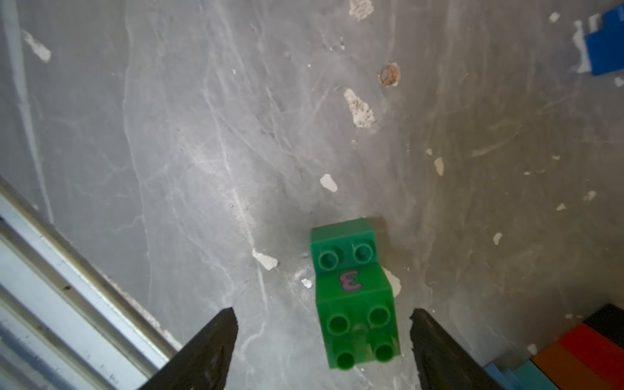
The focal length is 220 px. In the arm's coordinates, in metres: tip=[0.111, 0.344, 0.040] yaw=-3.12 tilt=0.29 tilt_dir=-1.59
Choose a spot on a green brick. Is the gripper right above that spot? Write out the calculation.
Green brick: at (354, 297)
Where the gripper would land: (320, 321)
Offset right in the image ≈ 0.014 m
Offset up in the image ≈ 0.013 m
Image right, in the arm's axes = (cos(yaw), sin(yaw)) = (cos(-3.12), sin(-3.12)) = (-1.000, -0.022)
Image up, in the arm's axes = (-sin(yaw), cos(yaw)) = (0.022, -1.000)
Move = offset right * image right + offset up * image up = 0.014 * (-1.000, -0.022) + 0.013 * (0.022, -1.000) = (-0.014, -0.013) m
New position = tip + move = (0.111, 0.344) + (-0.014, -0.013) = (0.097, 0.331) m
Distance to move = sqrt((-0.014)^2 + (-0.013)^2) = 0.019 m
Lined up (within 0.02 m)? 0.019 < 0.02, so yes
